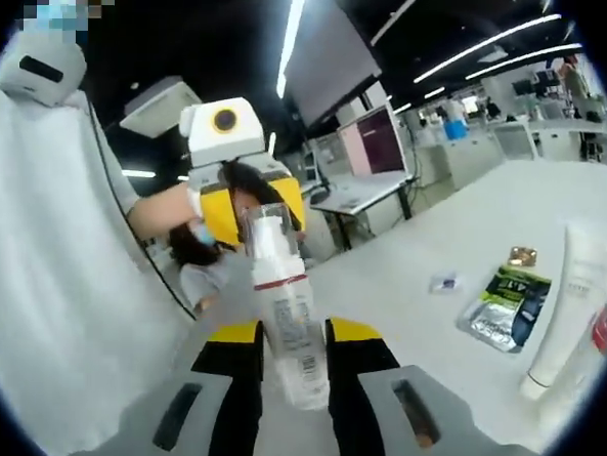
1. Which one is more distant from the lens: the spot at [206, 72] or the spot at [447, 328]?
The spot at [206, 72].
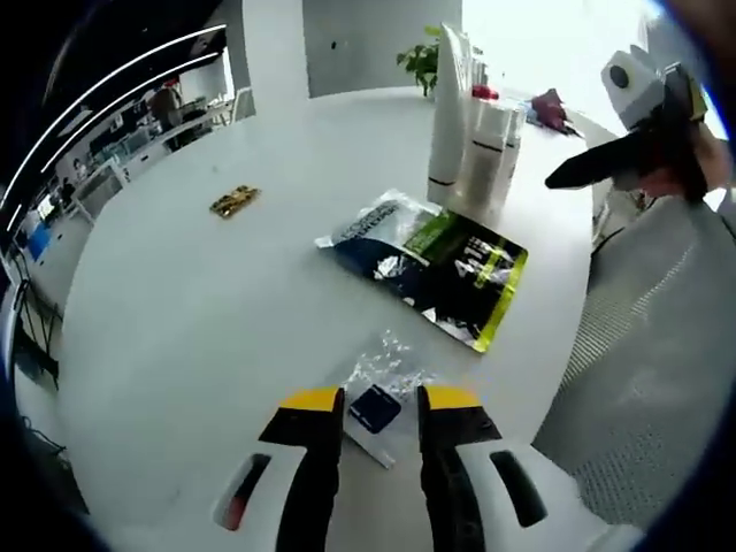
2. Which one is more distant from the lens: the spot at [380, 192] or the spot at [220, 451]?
The spot at [380, 192].
